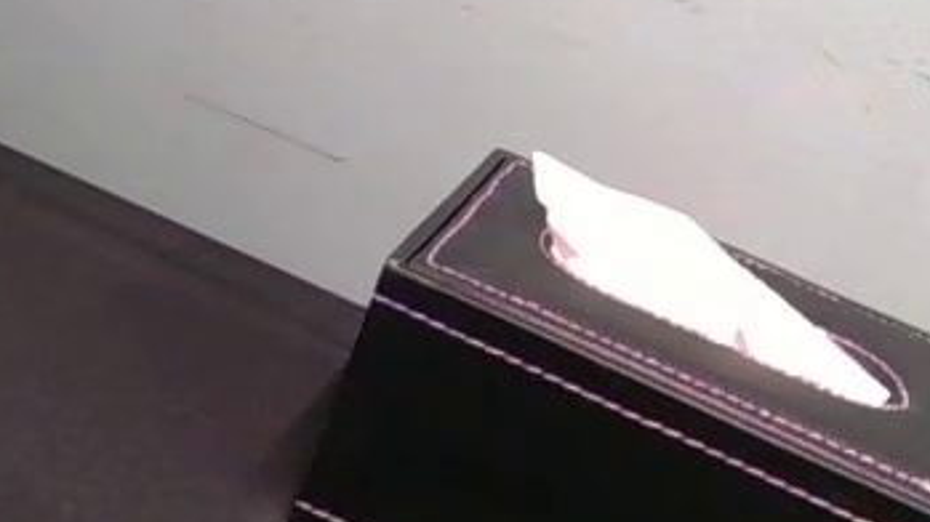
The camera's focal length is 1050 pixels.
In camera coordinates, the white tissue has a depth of 29.9 centimeters.
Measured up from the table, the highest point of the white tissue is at 11.0 centimeters.
